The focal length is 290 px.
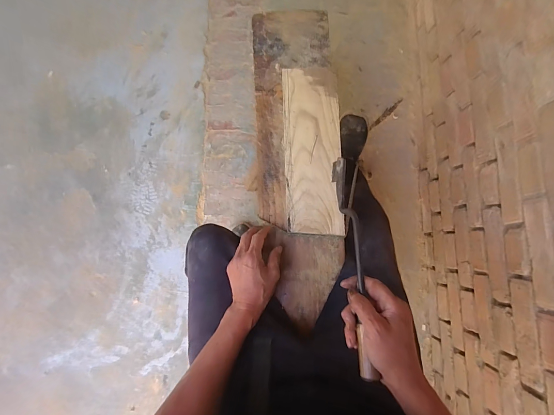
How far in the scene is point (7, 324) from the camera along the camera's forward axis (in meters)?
1.111

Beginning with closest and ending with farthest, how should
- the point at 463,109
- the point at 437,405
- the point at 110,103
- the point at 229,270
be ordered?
1. the point at 437,405
2. the point at 229,270
3. the point at 463,109
4. the point at 110,103

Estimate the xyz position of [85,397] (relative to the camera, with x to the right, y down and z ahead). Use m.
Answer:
(-0.686, 0.681, 1.040)

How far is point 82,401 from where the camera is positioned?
3.407 ft

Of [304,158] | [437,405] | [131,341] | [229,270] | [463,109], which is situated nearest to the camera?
[437,405]

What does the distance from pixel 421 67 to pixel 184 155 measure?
3.318 feet

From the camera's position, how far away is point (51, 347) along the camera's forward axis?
108.4 cm

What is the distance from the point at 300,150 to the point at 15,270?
4.094 feet

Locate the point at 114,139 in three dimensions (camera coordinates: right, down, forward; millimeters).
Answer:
(-675, -285, 1212)

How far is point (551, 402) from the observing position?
23.83 inches

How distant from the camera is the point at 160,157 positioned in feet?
3.902

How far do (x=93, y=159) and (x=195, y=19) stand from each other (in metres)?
0.770

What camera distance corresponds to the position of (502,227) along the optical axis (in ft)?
2.399

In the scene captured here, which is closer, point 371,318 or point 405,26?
point 371,318

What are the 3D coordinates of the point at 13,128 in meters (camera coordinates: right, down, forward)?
(-1.162, -0.347, 1.282)

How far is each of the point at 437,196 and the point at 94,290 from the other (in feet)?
4.311

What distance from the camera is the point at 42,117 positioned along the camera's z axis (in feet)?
4.087

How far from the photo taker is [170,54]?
1.283 m

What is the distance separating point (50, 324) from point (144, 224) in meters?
0.506

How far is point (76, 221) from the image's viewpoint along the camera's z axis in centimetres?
116.4

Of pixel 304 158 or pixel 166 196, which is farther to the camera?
pixel 166 196

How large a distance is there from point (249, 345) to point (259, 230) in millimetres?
204

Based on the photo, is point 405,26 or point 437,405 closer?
point 437,405
